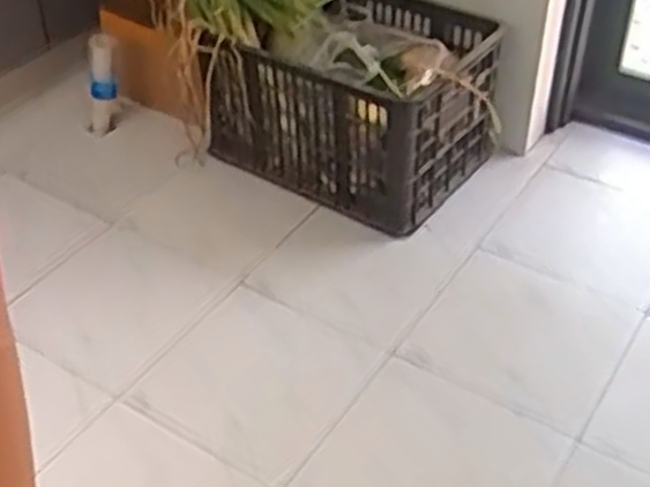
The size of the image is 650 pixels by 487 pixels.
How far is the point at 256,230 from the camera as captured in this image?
1.670 m

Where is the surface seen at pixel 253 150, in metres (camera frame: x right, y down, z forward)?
(-0.135, -0.176, 1.706)

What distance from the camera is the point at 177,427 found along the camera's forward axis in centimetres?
130.2

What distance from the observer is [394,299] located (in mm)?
1458

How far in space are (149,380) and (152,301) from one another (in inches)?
8.06

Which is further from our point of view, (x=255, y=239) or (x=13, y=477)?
(x=255, y=239)

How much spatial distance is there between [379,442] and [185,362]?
33.3 cm

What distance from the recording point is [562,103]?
70.03 inches

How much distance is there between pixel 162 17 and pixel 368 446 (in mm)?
828

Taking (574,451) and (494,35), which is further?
(494,35)

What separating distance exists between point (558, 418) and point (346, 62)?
2.206 ft

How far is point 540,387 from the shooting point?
1360 millimetres

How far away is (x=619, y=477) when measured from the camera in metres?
1.259

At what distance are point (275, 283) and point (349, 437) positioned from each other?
1.158ft

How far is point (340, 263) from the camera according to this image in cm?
156.8

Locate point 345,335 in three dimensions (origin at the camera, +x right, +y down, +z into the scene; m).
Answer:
(0.032, 0.140, 1.414)

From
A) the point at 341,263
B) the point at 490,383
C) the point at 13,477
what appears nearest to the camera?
the point at 13,477

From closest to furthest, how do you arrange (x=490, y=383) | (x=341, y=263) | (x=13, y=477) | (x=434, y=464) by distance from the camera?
1. (x=13, y=477)
2. (x=434, y=464)
3. (x=490, y=383)
4. (x=341, y=263)

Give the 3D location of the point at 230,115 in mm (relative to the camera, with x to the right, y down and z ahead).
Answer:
(-178, -239, 1691)

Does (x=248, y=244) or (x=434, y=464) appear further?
(x=248, y=244)

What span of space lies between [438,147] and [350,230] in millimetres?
215

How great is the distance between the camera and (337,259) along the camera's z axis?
5.180 ft

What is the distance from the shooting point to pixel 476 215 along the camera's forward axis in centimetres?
159.6
